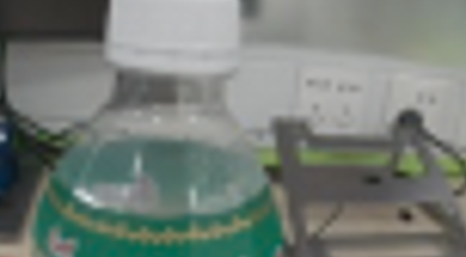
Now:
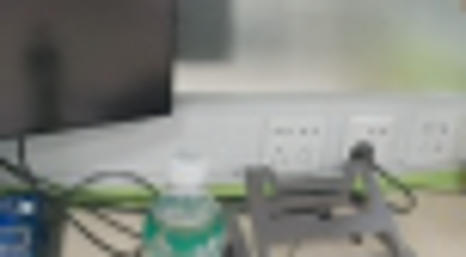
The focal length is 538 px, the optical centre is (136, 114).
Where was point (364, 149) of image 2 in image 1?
[412, 116]
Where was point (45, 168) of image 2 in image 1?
[30, 106]
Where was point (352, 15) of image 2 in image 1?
out of view
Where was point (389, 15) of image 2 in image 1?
out of view
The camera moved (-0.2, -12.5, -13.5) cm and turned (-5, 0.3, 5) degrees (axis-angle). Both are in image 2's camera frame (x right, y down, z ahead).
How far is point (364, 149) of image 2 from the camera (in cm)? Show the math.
Match in image 1: (412, 116)
Lens distortion: too large to triangulate
Depth by eye ~ 71.0 cm
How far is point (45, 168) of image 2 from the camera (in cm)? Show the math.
Match in image 1: (30, 106)
Lens distortion: small
With the camera's turn undone = (30, 106) rotated by (5, -0.3, -5) degrees = (24, 68)
Disparity in y = 68 - 168 = -100 px
Pixels from centre = 68 - 114 = -46 px
Depth = (focal length * move down - pixels from centre * move ahead) / disparity = (538 * (-12.5) - (-46) * (-13.5)) / (-100) = (-6725 - 621) / (-100) = -7346 / (-100) = 73.5 cm
